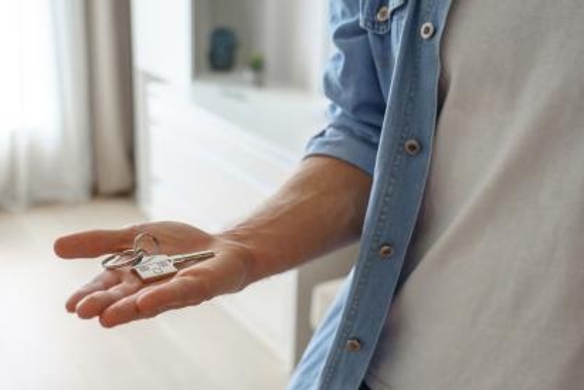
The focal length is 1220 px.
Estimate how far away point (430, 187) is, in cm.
105.3
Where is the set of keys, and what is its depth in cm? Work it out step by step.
Pixel: (152, 261)
Endpoints: (101, 261), (214, 254)
Size in pixels = sqrt((214 - 101)**2 + (261 - 254)**2) = 113 px
Physical size ~ 9.7 cm
Distance = focal length * physical size / size in pixels = 1220 * 9.7 / 113 = 104.7 cm
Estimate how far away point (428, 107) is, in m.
1.029
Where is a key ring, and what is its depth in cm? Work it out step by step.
Pixel: (131, 254)
Endpoints: (104, 267), (158, 240)
Size in pixels = sqrt((158 - 104)**2 + (267 - 240)**2) = 60 px
Physical size ~ 5.2 cm
Distance = focal length * physical size / size in pixels = 1220 * 5.2 / 60 = 105.7 cm
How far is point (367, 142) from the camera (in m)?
1.125
